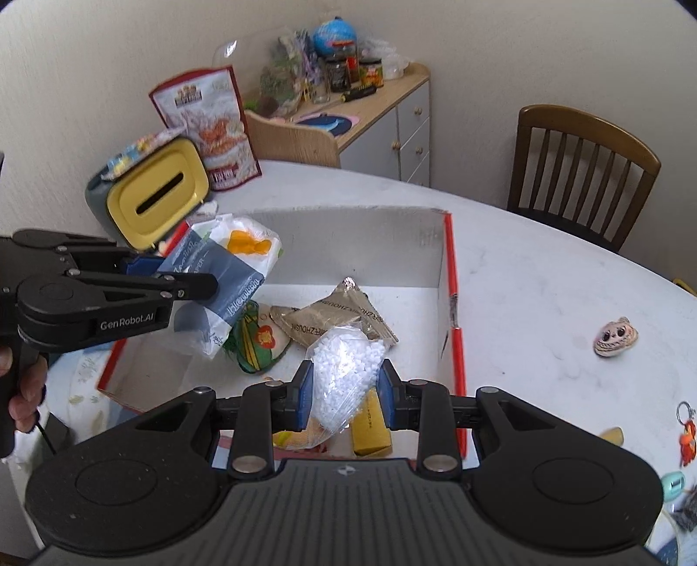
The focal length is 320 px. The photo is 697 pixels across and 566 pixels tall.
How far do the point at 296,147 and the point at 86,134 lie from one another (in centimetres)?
42.4

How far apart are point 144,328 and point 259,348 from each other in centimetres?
16.7

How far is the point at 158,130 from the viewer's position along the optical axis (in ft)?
1.791

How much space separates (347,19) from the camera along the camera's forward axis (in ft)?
2.644

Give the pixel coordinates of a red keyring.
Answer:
[687, 429]

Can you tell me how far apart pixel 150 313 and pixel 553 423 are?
0.172 m

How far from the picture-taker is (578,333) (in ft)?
0.977

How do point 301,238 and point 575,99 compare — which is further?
point 575,99

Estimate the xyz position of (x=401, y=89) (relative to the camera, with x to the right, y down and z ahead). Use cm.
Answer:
(15.5, -55.2, 75.9)

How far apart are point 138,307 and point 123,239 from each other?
0.381m

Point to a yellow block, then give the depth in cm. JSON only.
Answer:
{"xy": [370, 429], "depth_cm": 24.4}

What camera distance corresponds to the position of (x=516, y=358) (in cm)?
29.7

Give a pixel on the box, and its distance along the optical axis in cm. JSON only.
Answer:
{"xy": [449, 279], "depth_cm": 23.9}

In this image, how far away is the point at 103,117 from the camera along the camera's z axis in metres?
0.425

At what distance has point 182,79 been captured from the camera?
40.4 centimetres

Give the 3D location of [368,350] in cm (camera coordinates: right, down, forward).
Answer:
(1.1, 2.6, 14.3)

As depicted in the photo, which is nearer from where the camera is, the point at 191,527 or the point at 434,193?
the point at 191,527

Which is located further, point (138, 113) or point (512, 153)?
point (512, 153)

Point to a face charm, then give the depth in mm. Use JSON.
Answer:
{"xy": [615, 338], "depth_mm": 254}

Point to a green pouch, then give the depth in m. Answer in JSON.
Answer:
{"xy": [257, 344], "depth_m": 0.305}

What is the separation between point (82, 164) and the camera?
1.402ft

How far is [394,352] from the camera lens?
0.320 meters

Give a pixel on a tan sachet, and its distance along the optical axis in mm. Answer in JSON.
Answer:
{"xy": [344, 311], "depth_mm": 306}
